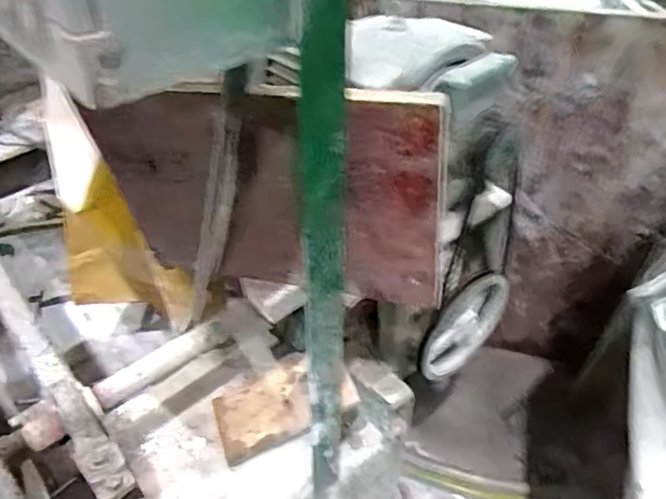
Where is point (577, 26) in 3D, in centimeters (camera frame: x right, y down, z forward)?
(38.9, -35.5, 91.2)

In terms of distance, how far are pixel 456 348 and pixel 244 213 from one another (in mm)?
515

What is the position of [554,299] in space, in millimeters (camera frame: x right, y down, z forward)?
(543, 122, 1409)

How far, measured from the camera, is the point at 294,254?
704 mm

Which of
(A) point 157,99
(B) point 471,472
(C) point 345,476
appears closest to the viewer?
(A) point 157,99

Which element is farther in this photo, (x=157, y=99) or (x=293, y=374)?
(x=293, y=374)

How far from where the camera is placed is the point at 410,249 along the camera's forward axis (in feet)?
2.062

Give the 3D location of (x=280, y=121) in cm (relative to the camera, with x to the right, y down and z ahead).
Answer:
(-5.0, -12.3, 53.7)

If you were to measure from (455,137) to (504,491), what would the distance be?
3.085 ft

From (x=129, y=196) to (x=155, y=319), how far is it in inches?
41.27

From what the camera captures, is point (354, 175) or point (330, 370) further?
point (330, 370)

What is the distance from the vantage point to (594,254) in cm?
126.6

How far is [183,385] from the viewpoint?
40.15 inches

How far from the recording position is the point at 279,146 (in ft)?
1.834

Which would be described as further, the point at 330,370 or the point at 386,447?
the point at 386,447

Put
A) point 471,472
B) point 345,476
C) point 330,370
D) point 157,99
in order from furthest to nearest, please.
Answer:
point 471,472, point 345,476, point 330,370, point 157,99

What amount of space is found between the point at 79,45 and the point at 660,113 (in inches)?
38.58

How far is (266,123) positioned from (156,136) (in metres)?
0.143

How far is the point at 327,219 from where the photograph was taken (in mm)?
546

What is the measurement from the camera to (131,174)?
2.188 ft

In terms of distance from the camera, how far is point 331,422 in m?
0.792

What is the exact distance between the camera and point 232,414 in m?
0.952

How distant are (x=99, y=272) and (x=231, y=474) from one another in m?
0.610
